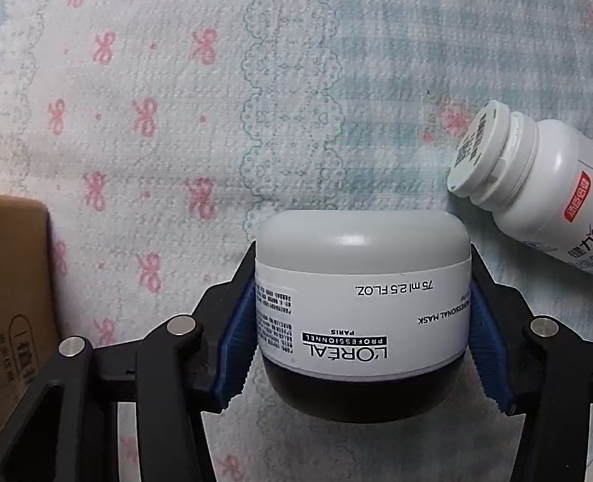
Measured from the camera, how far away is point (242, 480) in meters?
0.141

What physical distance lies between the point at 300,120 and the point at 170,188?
0.175 feet

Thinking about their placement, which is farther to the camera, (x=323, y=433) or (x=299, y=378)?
(x=323, y=433)

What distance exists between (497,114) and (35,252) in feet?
0.579

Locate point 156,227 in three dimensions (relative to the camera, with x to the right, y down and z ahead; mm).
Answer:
(-50, -3, 134)

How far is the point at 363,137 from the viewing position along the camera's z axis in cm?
13.7

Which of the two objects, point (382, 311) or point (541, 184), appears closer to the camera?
point (382, 311)

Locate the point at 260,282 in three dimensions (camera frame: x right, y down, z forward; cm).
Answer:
(-0.9, 1.1, 9.8)

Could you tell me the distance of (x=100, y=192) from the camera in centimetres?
13.5

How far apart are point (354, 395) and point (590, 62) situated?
0.185 metres

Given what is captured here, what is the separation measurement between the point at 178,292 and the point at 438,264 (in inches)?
3.56

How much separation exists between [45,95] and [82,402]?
134mm

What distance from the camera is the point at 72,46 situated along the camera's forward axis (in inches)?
5.42

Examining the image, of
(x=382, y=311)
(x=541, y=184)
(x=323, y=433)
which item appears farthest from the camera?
(x=323, y=433)

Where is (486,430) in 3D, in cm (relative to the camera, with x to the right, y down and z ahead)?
(7.8, 8.9, 14.6)

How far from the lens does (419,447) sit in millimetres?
144

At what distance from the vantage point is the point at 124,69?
13.7 cm

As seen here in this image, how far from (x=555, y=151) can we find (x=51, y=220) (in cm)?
18.9

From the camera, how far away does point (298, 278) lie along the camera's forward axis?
0.086 meters

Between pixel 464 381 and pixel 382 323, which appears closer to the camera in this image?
pixel 382 323

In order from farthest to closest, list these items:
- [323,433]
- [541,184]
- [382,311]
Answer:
[323,433] → [541,184] → [382,311]

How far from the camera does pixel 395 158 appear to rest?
0.449 ft

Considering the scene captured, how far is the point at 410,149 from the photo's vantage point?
13.7 centimetres
